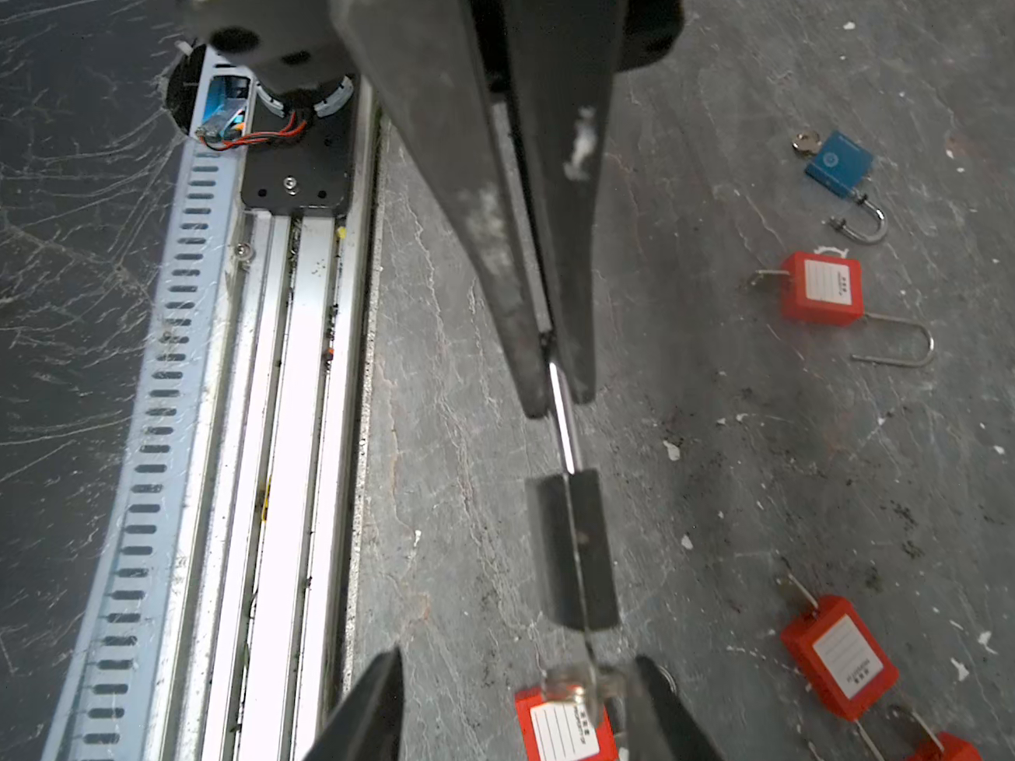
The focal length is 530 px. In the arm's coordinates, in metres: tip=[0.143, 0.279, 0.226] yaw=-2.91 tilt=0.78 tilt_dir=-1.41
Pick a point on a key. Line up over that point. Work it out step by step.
Key: pixel (573, 682)
Spot straight below the gripper: (481, 597)
Gap right in the image: about 0.050 m
Gap up in the image: about -0.040 m
Image right, in the arm's axes = (cos(yaw), sin(yaw)) = (cos(-2.91), sin(-2.91)) = (-0.973, -0.230)
Image up, in the arm's axes = (-sin(yaw), cos(yaw)) = (0.230, -0.973)
Move = gap right * image right + gap up * image up = 0.050 * (-0.973, -0.230) + (-0.040) * (0.230, -0.973) = (-0.058, 0.027) m
Goal = tip + move = (0.143, 0.279) + (-0.058, 0.027) = (0.085, 0.306) m
Length of the move = sqrt((-0.058)^2 + 0.027^2) = 0.064 m
Already lined up (within 0.02 m)? 0.064 >= 0.02, so no
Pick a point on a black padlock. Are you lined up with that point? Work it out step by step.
Black padlock: pixel (581, 552)
Spot straight below the gripper: (481, 597)
Gap right in the image: about 0.014 m
Gap up in the image: about 0.020 m
Image right, in the arm's axes = (cos(yaw), sin(yaw)) = (cos(-2.91), sin(-2.91)) = (-0.973, -0.230)
Image up, in the arm's axes = (-sin(yaw), cos(yaw)) = (0.230, -0.973)
Move = gap right * image right + gap up * image up = 0.014 * (-0.973, -0.230) + 0.020 * (0.230, -0.973) = (-0.009, -0.023) m
Goal = tip + move = (0.143, 0.279) + (-0.009, -0.023) = (0.134, 0.256) m
Length of the move = sqrt((-0.009)^2 + (-0.023)^2) = 0.025 m
Lined up (within 0.02 m)? 0.025 >= 0.02, so no
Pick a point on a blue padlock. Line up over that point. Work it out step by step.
Blue padlock: pixel (840, 164)
Spot straight below the gripper: (481, 597)
Gap right in the image: about 0.257 m
Gap up in the image: about 0.274 m
Image right, in the arm's axes = (cos(yaw), sin(yaw)) = (cos(-2.91), sin(-2.91)) = (-0.973, -0.230)
Image up, in the arm's axes = (-sin(yaw), cos(yaw)) = (0.230, -0.973)
Move = gap right * image right + gap up * image up = 0.257 * (-0.973, -0.230) + 0.274 * (0.230, -0.973) = (-0.187, -0.326) m
Goal = tip + move = (0.143, 0.279) + (-0.187, -0.326) = (-0.044, -0.047) m
Length of the move = sqrt((-0.187)^2 + (-0.326)^2) = 0.376 m
Already lined up (within 0.02 m)? 0.376 >= 0.02, so no
